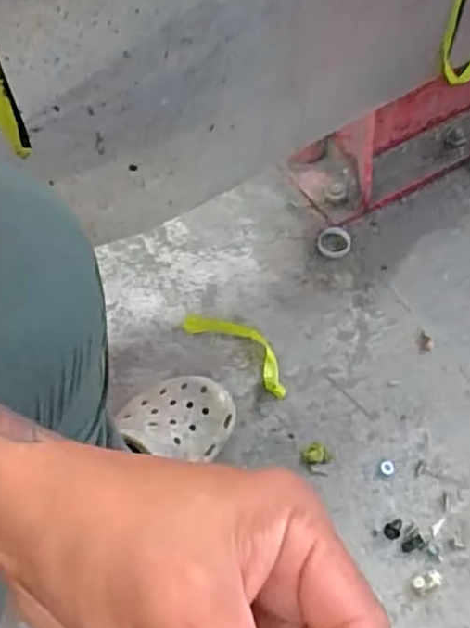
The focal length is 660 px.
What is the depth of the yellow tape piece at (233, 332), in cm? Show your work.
Opposite edges: (183, 319), (286, 394)
Real size ~ 15.6 cm
Size in the image = sqrt((286 - 183)**2 + (394 - 319)**2) = 127 px
Depth = focal length * real size / size in the image = 660 * 15.6 / 127 = 81.1 cm
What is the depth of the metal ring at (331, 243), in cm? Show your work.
Opposite edges: (315, 242), (352, 242)
Real size ~ 4.9 cm
Size in the image = 352 - 315 = 37 px
Depth = focal length * real size / size in the image = 660 * 4.9 / 37 = 87.4 cm
